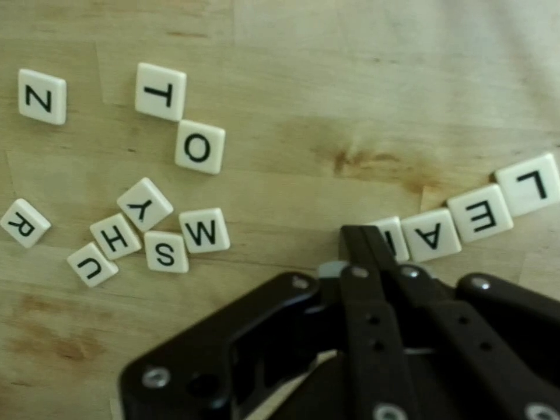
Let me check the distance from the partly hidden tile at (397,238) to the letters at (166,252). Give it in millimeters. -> About 100 millimeters.
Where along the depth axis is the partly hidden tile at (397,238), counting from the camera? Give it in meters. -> About 0.170 meters.
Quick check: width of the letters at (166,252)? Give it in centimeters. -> About 1.9 centimeters.
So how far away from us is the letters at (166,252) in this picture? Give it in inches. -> About 7.5 inches.
